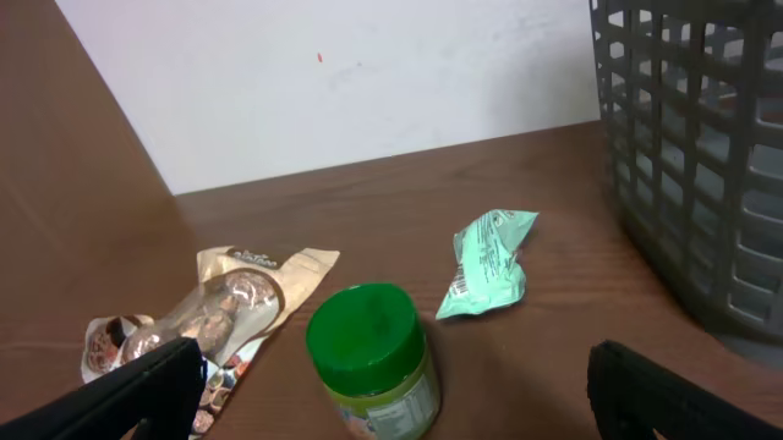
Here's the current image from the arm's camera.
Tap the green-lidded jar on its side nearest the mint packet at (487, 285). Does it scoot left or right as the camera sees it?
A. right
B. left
B. left
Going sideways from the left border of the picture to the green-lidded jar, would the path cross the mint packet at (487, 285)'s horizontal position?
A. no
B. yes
A. no
